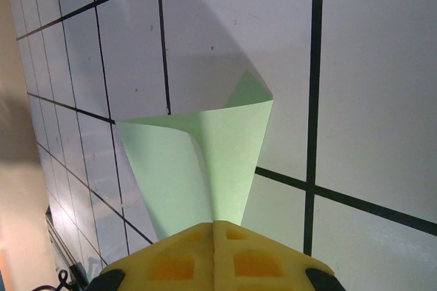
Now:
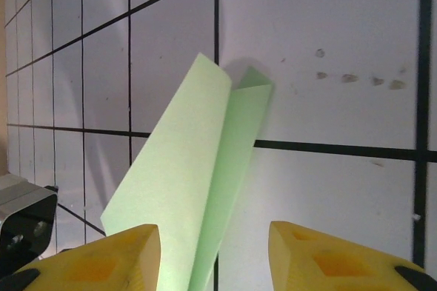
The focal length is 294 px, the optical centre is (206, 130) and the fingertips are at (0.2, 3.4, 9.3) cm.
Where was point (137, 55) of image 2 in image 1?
[174, 40]
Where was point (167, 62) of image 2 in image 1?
[217, 56]
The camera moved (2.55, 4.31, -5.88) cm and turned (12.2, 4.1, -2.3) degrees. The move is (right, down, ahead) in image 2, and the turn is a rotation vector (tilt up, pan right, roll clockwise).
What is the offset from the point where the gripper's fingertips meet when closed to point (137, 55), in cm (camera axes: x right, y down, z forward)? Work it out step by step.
Match in image 1: (174, 40)
Lens distortion: small
Corrected for the turn = (174, 40) rotated by (-12.2, -4.1, 2.3) degrees = (157, 103)
Disparity in y = 103 - 55 = 48 px
Pixels from centre = 103 - 130 = -27 px
Depth = (focal length * move down - pixels from centre * move ahead) / disparity = (294 * 4.31 - (-27) * (-5.88)) / 48 = (1267.14 - 158.76) / 48 = 1108.38 / 48 = 23.1 cm
Right of the camera = (x - centre x) * depth / focal length = (137 - 206) * 23.1 / 294 = -5.4 cm
Down from the camera = (y - centre y) * depth / focal length = (55 - 130) * 23.1 / 294 = -5.9 cm
Offset = (right, down, depth) - fingertips = (-5.4, -5.9, 23.1) - (0.2, 3.4, 9.3) = (-5.6, -9.3, 13.8) cm
Is that point where the fingertips would close? no
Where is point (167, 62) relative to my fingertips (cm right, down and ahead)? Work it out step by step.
Match in image 1: (217, 56)
Lens distortion: small
Corrected for the turn = (217, 56) rotated by (-12.2, -4.1, 2.3) degrees = (198, 120)
Disparity in y = 120 - 62 = 58 px
Pixels from centre = 120 - 130 = -10 px
Depth = (focal length * move down - pixels from centre * move ahead) / disparity = (294 * 4.31 - (-10) * (-5.88)) / 58 = (1267.14 - 58.8) / 58 = 1208.34 / 58 = 20.8 cm
Right of the camera = (x - centre x) * depth / focal length = (167 - 206) * 20.8 / 294 = -2.8 cm
Down from the camera = (y - centre y) * depth / focal length = (62 - 130) * 20.8 / 294 = -4.8 cm
Offset = (right, down, depth) - fingertips = (-2.8, -4.8, 20.8) - (0.2, 3.4, 9.3) = (-3.0, -8.2, 11.5) cm
Is that point where the fingertips would close? no
